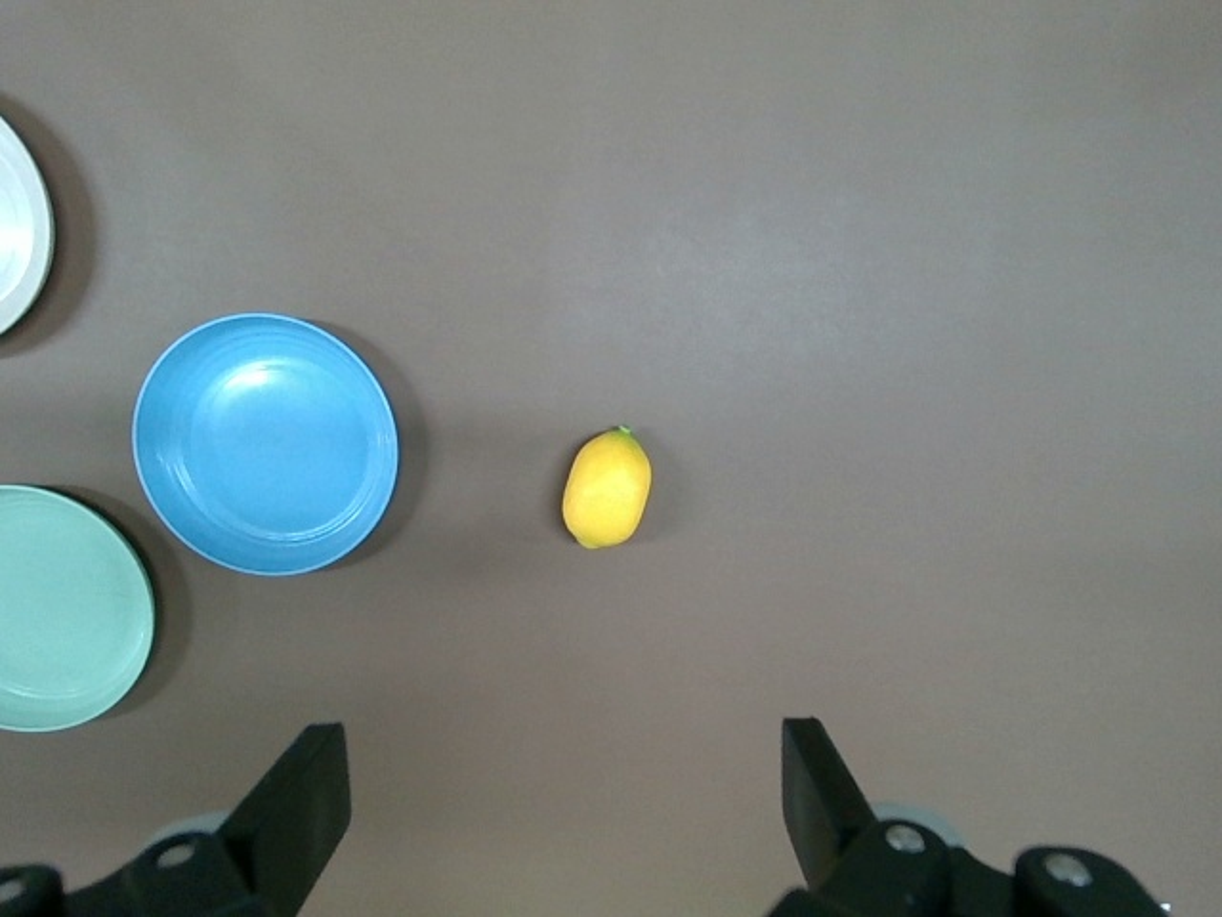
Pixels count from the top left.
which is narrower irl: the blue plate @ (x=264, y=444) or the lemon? lemon
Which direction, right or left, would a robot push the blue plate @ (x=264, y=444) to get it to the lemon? right
